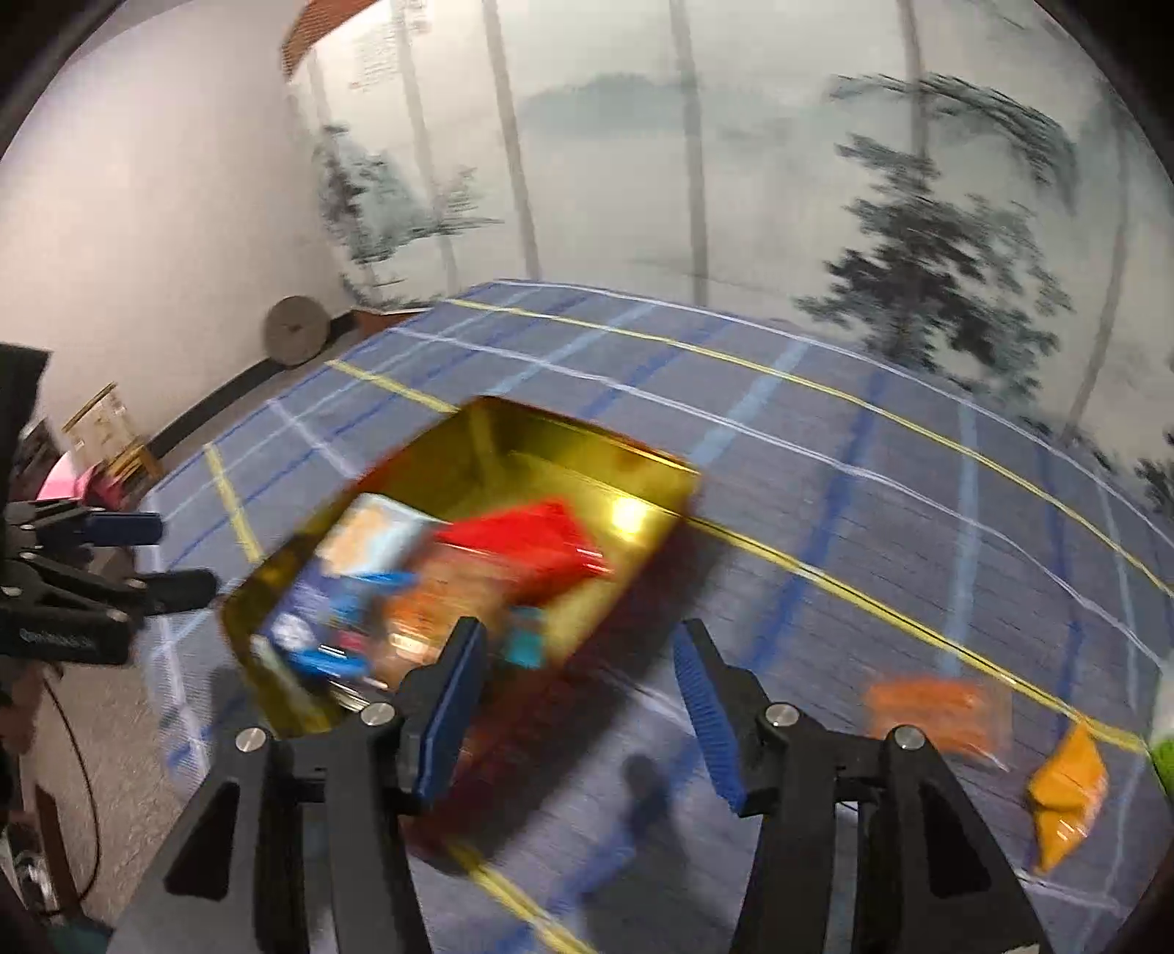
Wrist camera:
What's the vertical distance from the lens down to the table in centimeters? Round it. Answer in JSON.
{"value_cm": 20}
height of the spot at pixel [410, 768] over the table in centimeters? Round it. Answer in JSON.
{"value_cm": 13}
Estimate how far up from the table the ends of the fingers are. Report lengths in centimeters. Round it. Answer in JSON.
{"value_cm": 8}
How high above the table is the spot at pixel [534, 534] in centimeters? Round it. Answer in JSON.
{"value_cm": 2}
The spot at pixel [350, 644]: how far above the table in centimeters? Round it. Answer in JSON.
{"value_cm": 6}
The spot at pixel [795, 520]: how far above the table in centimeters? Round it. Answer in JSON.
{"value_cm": 0}
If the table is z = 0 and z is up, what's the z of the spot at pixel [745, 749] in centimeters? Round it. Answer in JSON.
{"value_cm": 12}
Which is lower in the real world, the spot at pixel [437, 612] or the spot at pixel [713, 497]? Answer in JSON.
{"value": "spot at pixel [713, 497]"}
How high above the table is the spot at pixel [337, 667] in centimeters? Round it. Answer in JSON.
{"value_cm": 6}
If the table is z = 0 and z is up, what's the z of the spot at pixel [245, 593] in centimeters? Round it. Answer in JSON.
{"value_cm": 4}
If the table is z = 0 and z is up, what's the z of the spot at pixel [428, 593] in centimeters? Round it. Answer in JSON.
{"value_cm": 5}
